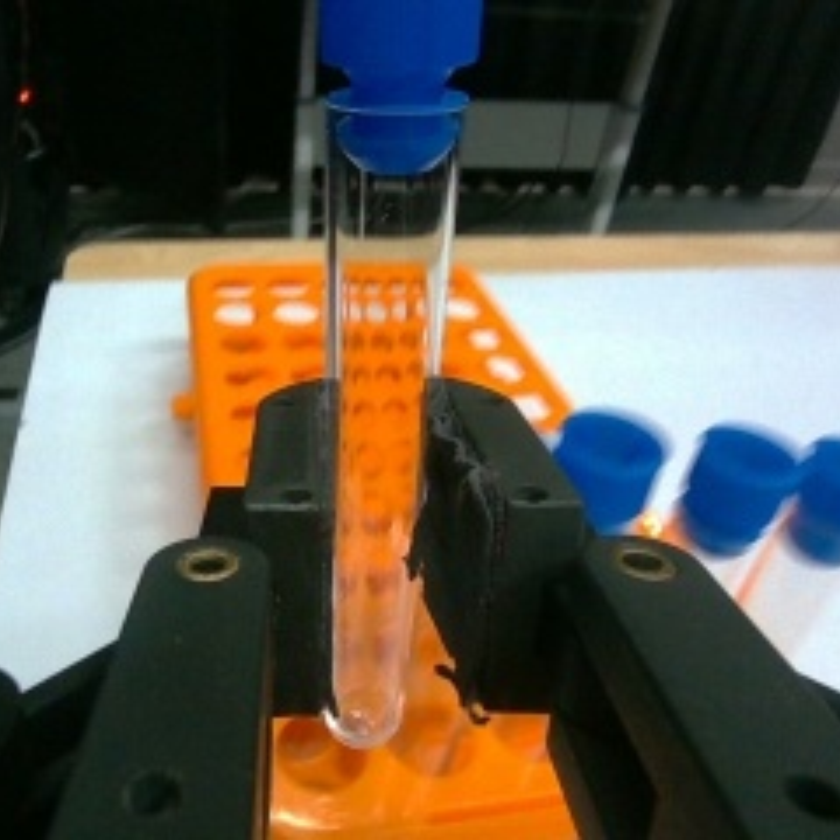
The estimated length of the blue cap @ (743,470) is 2.2 centimetres.
